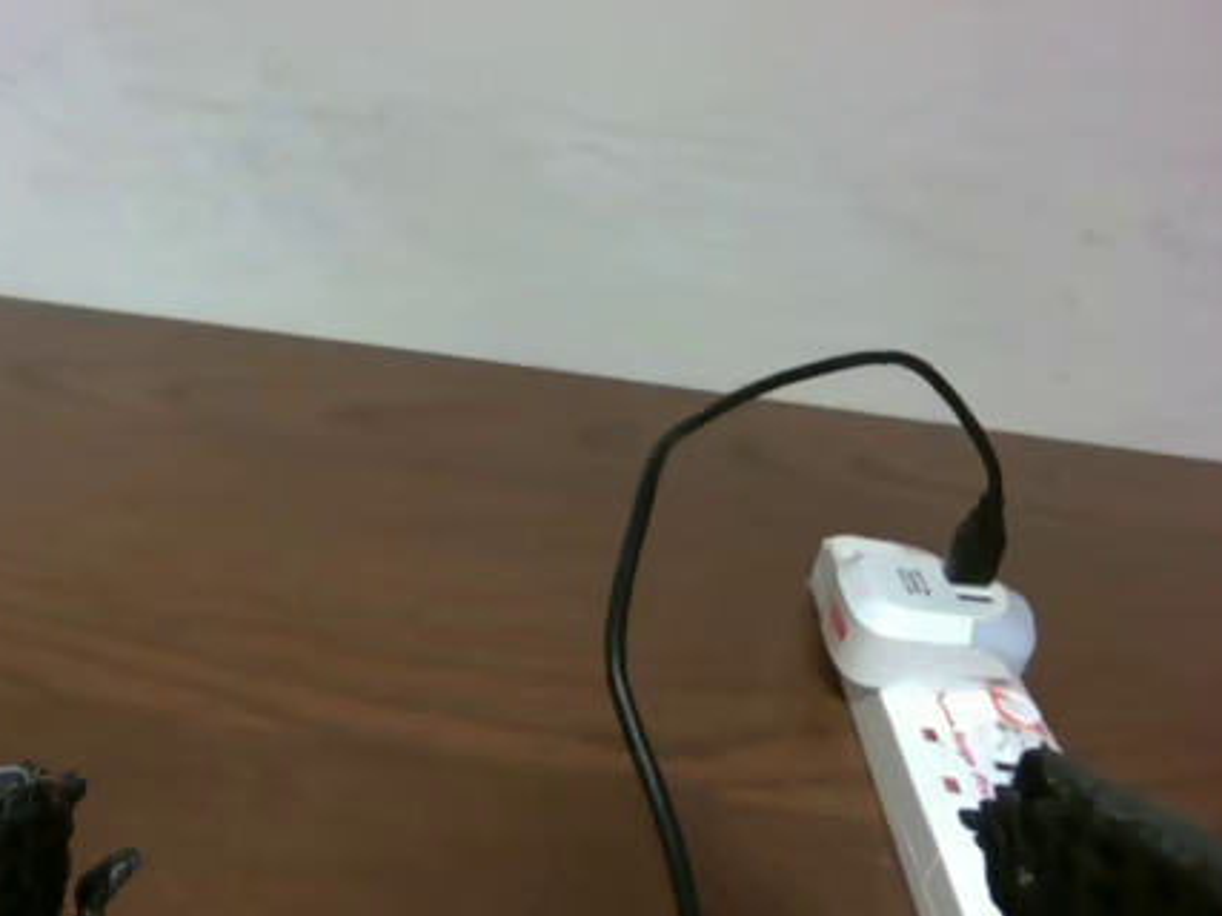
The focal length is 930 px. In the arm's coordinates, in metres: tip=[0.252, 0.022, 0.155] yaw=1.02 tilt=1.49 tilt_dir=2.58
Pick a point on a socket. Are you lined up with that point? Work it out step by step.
Socket: at (937, 751)
Going straight down, the gripper lands: below the picture
Offset right in the picture ≈ 0.154 m
Offset up in the picture ≈ 0.169 m
Picture right, in the arm's axes = (cos(yaw), sin(yaw)) = (cos(1.02), sin(1.02)) = (0.523, 0.852)
Picture up, in the arm's axes = (-sin(yaw), cos(yaw)) = (-0.852, 0.523)
Move = offset right * picture right + offset up * picture up = 0.154 * (0.523, 0.852) + 0.169 * (-0.852, 0.523) = (-0.063, 0.220) m
New position = tip + move = (0.252, 0.022) + (-0.063, 0.220) = (0.189, 0.242) m
Distance to move = sqrt((-0.063)^2 + 0.220^2) = 0.229 m
Lined up (within 0.02 m)? 0.229 >= 0.02, so no
